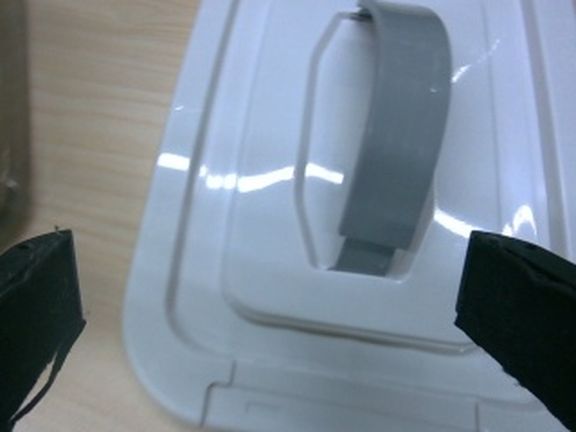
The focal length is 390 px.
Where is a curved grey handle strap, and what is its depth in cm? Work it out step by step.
Location: (391, 180)
Endpoints: (365, 136), (440, 144)
Size in pixels = √((440 - 365)² + (144 - 136)²) = 75 px
Real size ≈ 2.4 cm
Depth = focal length × real size / size in pixels = 390 × 2.4 / 75 = 12.5 cm
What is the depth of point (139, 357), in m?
0.141
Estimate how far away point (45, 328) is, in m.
0.072
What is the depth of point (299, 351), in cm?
14.5
